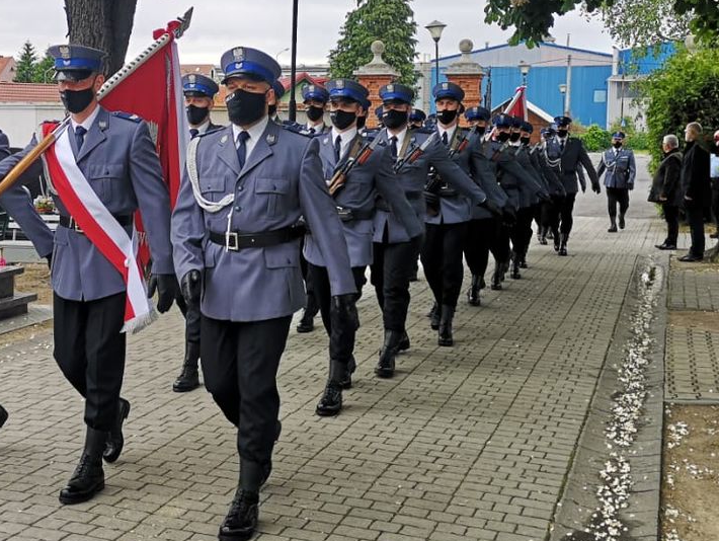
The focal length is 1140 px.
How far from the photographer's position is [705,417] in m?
7.77

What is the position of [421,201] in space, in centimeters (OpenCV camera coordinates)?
(52, -59, 980)

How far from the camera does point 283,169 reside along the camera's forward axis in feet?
17.7

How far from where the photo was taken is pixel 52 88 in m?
47.6

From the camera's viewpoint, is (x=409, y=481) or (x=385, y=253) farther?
(x=385, y=253)

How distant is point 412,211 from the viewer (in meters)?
8.73

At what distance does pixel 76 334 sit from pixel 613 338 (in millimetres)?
6446

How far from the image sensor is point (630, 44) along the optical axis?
37.5 m

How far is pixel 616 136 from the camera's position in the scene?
22.0m

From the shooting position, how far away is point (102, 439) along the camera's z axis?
5.58 meters

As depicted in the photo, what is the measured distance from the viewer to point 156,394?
7916 mm

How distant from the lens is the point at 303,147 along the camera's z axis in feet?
17.8

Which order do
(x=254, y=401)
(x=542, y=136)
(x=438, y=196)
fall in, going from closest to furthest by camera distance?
(x=254, y=401), (x=438, y=196), (x=542, y=136)

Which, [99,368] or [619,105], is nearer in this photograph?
[99,368]

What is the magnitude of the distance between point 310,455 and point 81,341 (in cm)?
160

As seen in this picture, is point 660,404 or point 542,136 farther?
point 542,136

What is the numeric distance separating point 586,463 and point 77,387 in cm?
293

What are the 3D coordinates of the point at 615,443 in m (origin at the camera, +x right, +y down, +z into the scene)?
(1.52, 1.04, 7.20)

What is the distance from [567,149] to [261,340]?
15149 millimetres

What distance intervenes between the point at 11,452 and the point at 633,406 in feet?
14.0

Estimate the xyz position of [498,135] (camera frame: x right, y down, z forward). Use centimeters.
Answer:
(182, -180, 1534)

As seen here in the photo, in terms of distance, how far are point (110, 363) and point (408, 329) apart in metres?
5.80

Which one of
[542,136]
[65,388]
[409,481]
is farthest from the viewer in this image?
[542,136]
